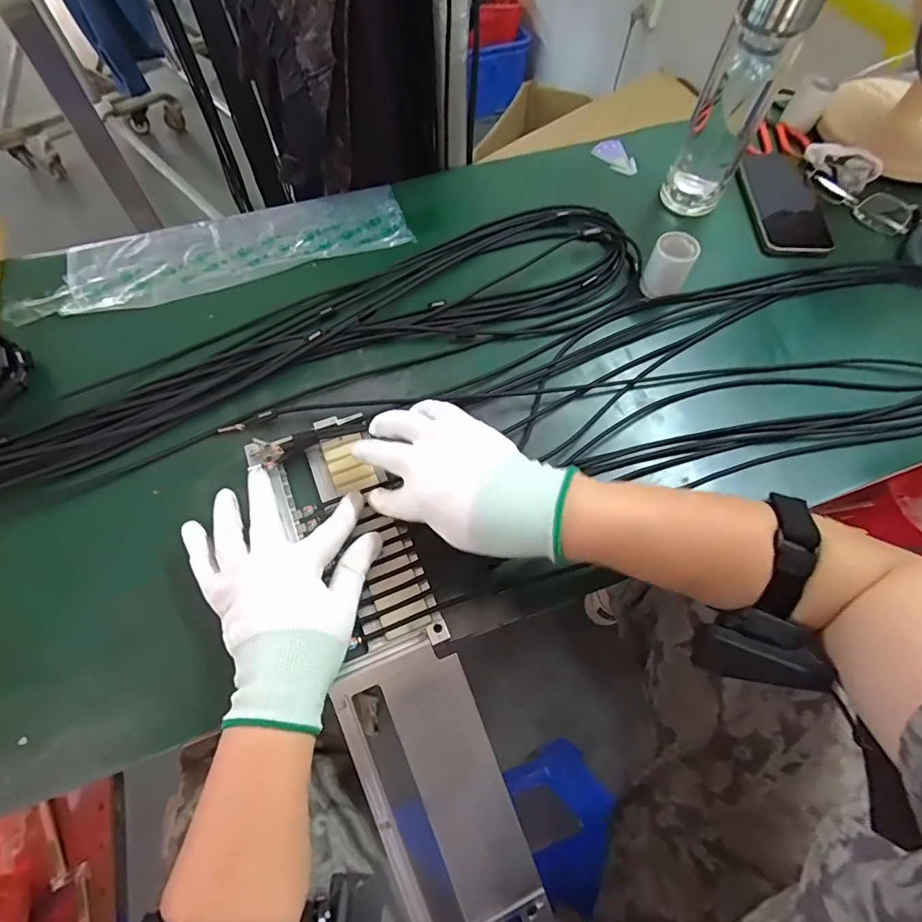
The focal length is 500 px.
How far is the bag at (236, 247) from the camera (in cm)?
51.2
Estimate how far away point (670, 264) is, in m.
0.48
